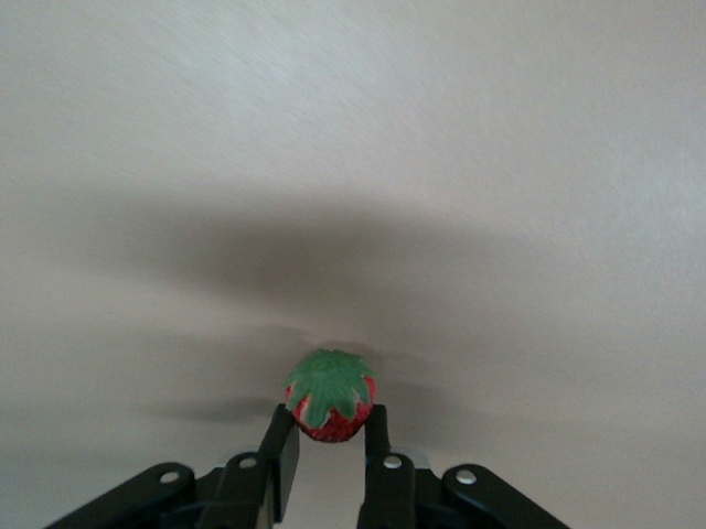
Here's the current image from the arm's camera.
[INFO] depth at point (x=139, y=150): 14 cm
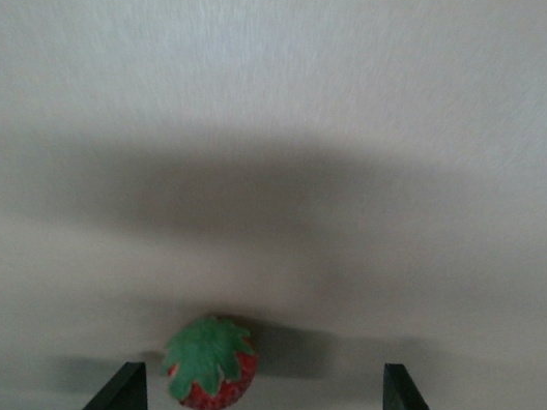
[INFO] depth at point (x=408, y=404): 12 cm
